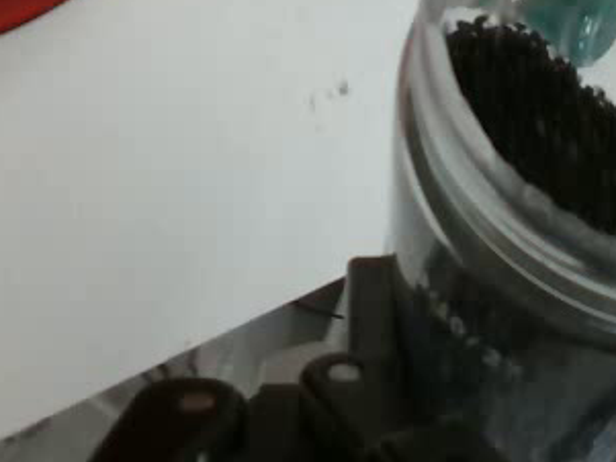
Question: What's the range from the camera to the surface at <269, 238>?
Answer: ~0.494 m

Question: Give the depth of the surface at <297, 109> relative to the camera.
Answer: ~0.463 m

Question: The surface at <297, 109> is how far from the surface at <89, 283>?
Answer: ~0.105 m

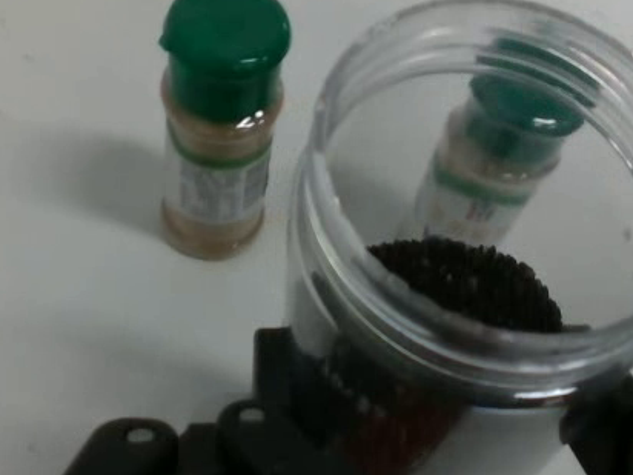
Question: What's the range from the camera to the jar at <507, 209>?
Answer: ~0.298 m

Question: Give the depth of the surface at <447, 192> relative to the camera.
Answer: ~0.299 m

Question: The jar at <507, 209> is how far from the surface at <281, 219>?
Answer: ~0.091 m

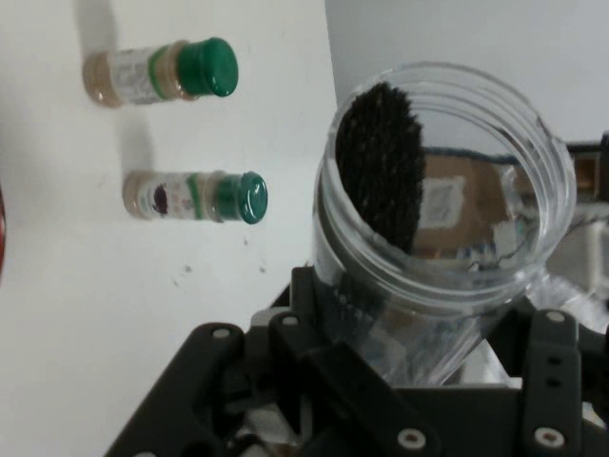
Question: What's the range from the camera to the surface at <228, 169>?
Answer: ~0.552 m

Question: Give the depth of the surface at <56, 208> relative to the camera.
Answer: ~0.373 m

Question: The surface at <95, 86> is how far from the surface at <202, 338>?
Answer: ~0.301 m

